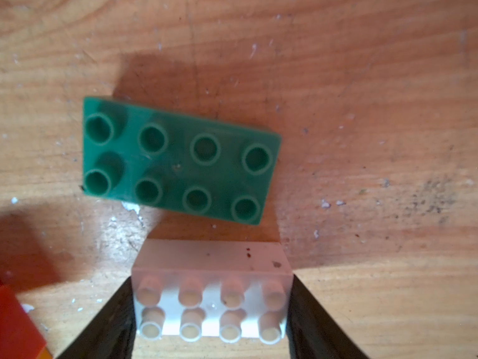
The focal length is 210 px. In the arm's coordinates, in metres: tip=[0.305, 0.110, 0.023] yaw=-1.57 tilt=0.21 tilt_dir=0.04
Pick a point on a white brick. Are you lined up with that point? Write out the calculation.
White brick: pixel (211, 259)
Spot straight below the gripper: (214, 287)
Offset right in the image ≈ -0.002 m
Offset up in the image ≈ 0.015 m
Image right, in the arm's axes = (cos(yaw), sin(yaw)) = (cos(-1.57), sin(-1.57)) = (0.001, -1.000)
Image up, in the arm's axes = (-sin(yaw), cos(yaw)) = (1.000, 0.001)
Move = offset right · image right + offset up · image up = -0.002 · (0.001, -1.000) + 0.015 · (1.000, 0.001) = (0.015, 0.002) m
Target = tip + move = (0.305, 0.110) + (0.015, 0.002) = (0.320, 0.112) m
Length of the move = √(0.015² + 0.002²) = 0.015 m
Lined up (within 0.02 m)? 0.015 < 0.02, so yes
